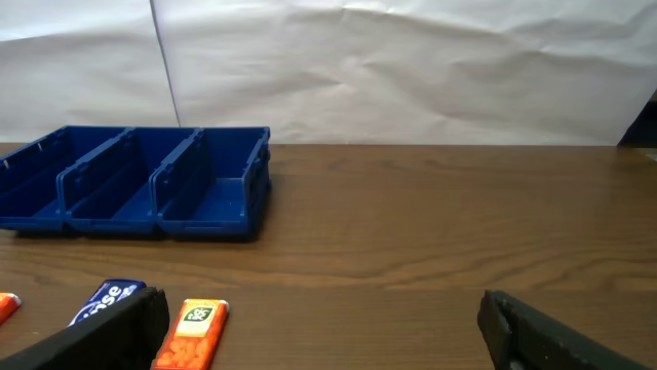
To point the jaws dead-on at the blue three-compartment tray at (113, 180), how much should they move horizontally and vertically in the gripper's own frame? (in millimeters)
Shift 272 millimeters left and 115 millimeters down.
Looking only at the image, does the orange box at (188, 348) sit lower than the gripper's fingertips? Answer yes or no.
Yes.
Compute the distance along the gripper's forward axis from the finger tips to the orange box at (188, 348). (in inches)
About 3.5 inches, forward only.
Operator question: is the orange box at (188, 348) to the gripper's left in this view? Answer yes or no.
Yes
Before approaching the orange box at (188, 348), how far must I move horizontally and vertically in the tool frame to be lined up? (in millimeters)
Shift 107 millimeters left and 153 millimeters down.
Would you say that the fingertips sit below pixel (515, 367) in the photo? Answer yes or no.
No.
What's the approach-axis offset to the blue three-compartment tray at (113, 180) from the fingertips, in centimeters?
29.4 centimeters more.
